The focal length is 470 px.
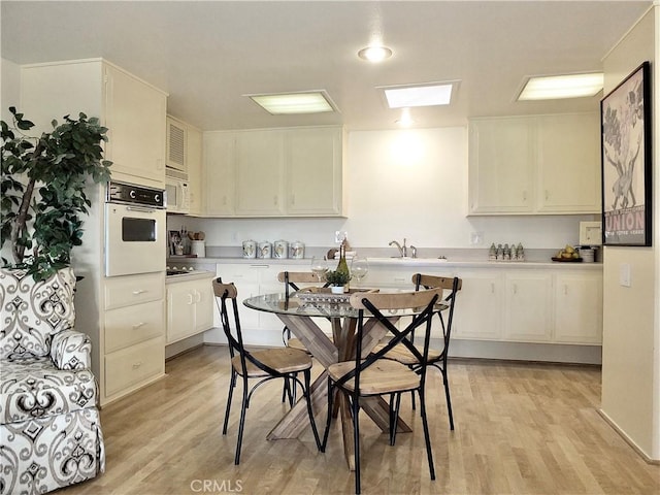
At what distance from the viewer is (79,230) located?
10.1 feet

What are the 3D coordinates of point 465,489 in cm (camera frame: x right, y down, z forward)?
(61, 108, 209)

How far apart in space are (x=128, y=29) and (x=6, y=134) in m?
0.95

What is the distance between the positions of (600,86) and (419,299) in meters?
2.68

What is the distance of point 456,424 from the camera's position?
9.35 feet

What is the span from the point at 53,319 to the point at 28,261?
30.9 inches

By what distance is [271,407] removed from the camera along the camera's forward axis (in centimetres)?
311

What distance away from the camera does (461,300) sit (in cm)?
431

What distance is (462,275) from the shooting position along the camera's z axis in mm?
4320

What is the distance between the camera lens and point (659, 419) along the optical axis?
2338mm

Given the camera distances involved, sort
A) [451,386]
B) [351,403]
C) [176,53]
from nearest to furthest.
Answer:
[351,403] < [176,53] < [451,386]

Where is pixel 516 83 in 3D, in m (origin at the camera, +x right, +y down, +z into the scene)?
(1.41, -1.24, 3.53)

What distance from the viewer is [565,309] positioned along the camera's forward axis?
4.13 meters

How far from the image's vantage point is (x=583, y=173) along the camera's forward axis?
4.35 m

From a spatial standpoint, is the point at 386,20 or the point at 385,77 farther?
the point at 385,77

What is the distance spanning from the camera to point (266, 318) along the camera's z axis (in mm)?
4727

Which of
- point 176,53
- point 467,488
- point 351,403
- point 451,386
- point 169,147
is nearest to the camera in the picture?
point 467,488

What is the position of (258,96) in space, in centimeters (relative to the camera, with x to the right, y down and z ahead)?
(-59, -124, 384)

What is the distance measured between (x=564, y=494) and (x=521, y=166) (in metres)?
3.15

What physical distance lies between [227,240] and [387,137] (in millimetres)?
2177

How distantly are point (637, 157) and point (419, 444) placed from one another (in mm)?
1945

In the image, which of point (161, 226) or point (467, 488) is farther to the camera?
point (161, 226)

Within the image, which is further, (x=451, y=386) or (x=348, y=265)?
(x=451, y=386)
